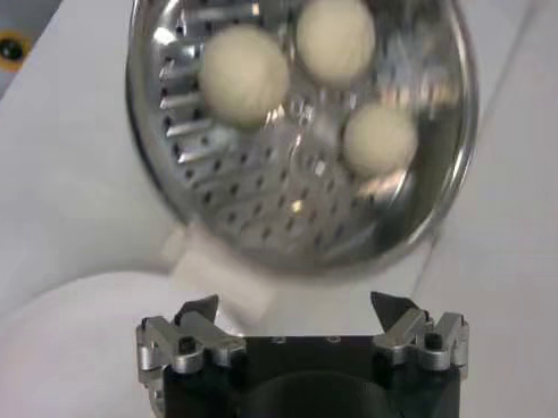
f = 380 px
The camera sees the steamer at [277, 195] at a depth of 34.5 centimetres.
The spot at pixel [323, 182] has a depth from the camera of 36.1 centimetres.
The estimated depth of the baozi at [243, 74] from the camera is 27.7 centimetres.
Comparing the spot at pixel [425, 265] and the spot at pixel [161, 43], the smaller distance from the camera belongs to the spot at pixel [161, 43].
